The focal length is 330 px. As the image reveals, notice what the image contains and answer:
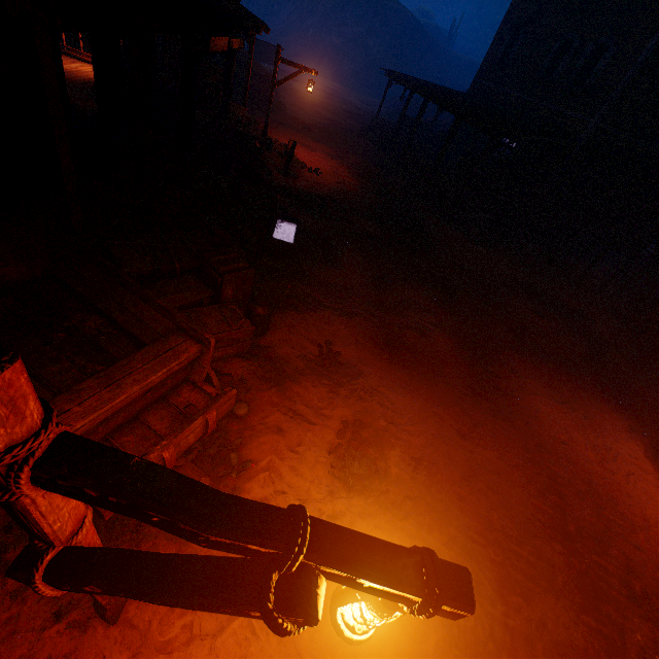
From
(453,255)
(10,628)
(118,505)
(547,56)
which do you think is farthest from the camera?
(547,56)

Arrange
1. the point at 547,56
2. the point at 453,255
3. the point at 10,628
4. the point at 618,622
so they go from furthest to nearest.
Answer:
the point at 547,56 > the point at 453,255 > the point at 618,622 > the point at 10,628

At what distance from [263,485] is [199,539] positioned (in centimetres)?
335

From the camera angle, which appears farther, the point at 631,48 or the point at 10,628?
the point at 631,48

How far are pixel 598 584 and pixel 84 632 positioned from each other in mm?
6154

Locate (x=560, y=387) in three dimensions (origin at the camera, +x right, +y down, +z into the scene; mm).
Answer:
(5495, 1383, 7832)

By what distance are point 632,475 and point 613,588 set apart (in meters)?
2.77

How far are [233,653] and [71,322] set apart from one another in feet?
12.4

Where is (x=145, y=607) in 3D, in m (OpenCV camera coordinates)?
(-1.68, 2.54, 3.01)

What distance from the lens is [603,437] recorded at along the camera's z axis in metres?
6.98

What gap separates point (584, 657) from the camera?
3.87m

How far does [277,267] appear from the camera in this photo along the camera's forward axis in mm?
7703

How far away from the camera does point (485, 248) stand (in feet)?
44.0

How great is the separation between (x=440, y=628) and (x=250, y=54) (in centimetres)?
1696

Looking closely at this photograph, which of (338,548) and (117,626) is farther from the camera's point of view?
(117,626)

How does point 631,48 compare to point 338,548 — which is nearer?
point 338,548

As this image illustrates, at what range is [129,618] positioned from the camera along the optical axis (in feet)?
9.63

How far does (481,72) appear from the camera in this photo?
19188 mm

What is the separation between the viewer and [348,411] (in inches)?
210

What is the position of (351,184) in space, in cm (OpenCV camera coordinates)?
(93, -611, 1391)

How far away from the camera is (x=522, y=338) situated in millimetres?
8992

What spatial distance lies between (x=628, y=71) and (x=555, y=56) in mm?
4189

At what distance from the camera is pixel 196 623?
3051 mm
